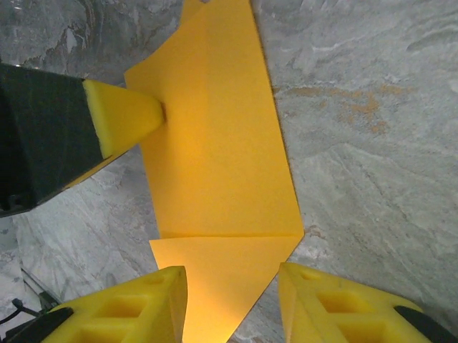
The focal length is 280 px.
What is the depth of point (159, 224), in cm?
18.0
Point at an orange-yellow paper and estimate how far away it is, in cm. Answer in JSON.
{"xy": [226, 209], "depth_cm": 13.3}
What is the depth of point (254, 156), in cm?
11.7
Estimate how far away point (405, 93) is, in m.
0.077
